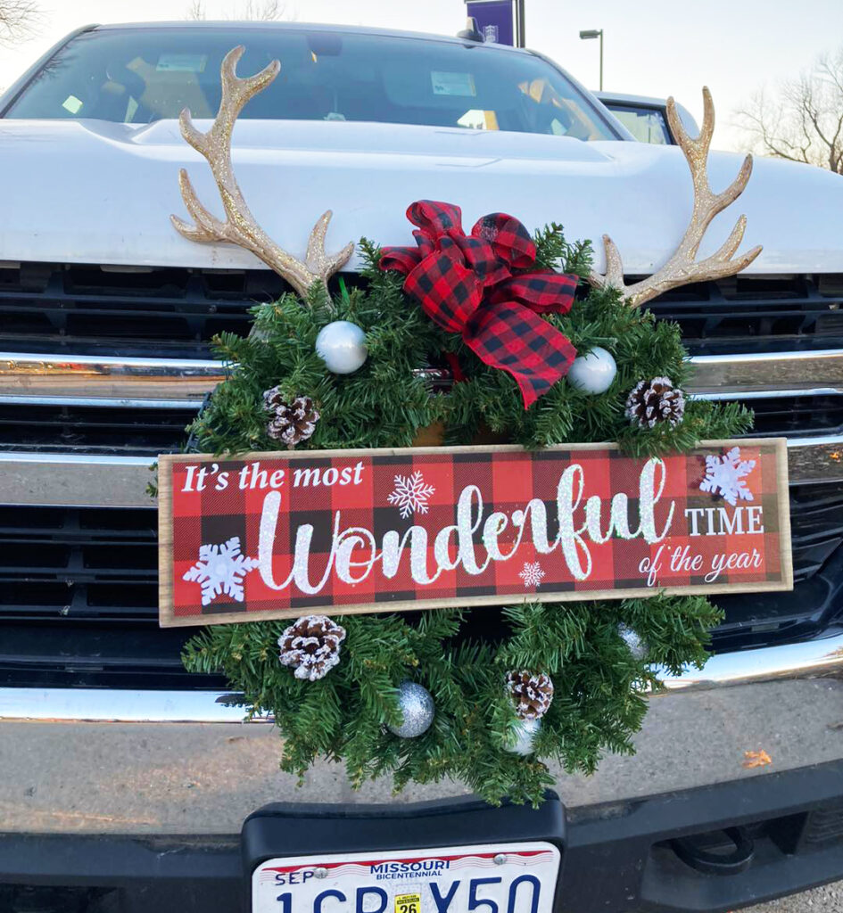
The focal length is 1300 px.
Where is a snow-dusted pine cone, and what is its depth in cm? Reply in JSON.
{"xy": [311, 646], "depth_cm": 126.4}
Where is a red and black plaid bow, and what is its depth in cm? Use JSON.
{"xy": [489, 291], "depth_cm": 130.7}
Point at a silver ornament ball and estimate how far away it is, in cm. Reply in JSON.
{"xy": [414, 711], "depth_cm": 128.4}
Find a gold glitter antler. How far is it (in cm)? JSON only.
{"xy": [232, 193], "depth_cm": 136.0}
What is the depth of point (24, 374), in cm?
137.4
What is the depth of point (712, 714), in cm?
145.5
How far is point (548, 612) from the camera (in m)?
1.33
